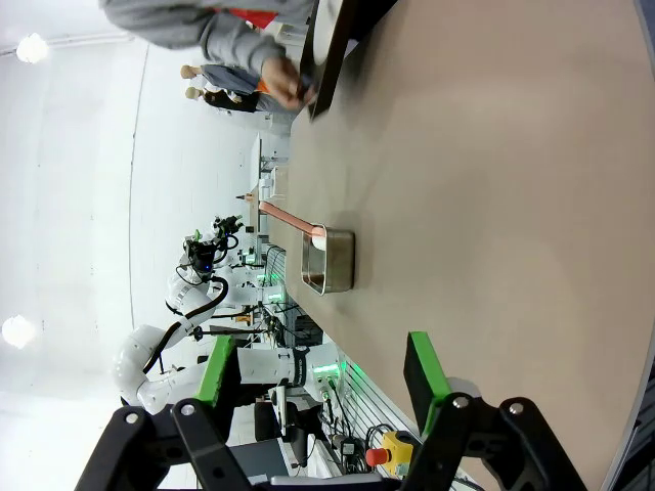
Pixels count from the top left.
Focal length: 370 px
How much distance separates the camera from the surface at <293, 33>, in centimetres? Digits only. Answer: 341.4
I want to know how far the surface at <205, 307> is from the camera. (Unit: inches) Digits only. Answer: 48.9
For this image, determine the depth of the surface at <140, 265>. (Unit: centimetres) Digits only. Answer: 384.5
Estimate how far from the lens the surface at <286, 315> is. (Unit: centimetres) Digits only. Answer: 226.3
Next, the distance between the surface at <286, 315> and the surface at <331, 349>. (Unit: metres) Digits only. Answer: 1.146
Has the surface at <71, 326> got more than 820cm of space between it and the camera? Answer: no
